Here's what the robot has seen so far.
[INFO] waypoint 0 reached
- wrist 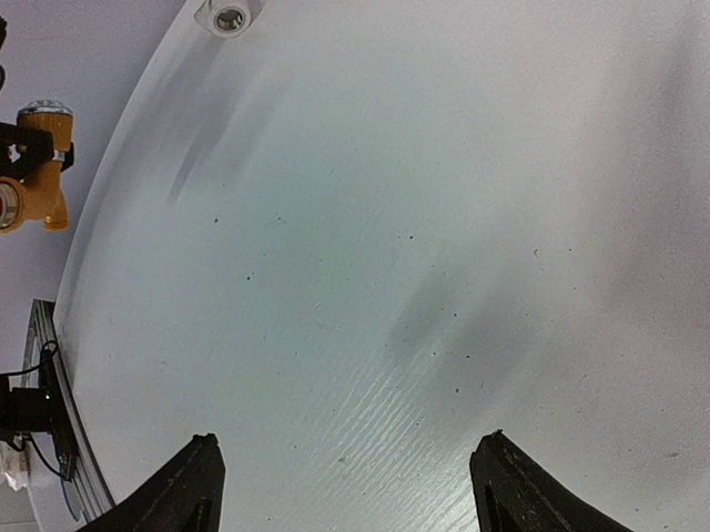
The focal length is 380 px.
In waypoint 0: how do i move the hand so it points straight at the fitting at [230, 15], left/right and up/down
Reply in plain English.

10.5 cm left and 16.3 cm up, then it's aligned.

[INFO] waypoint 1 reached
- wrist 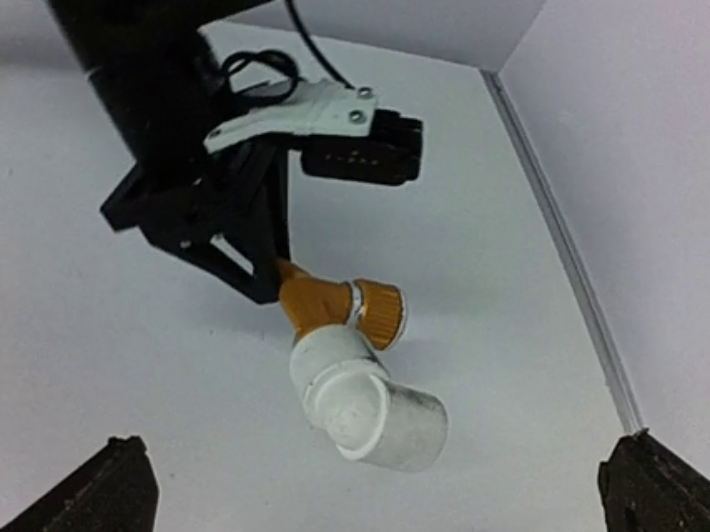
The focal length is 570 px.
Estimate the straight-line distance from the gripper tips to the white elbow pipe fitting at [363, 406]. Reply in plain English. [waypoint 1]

About 10.8 cm straight-line.

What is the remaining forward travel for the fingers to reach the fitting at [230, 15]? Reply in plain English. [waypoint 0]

It's 28.6 cm.

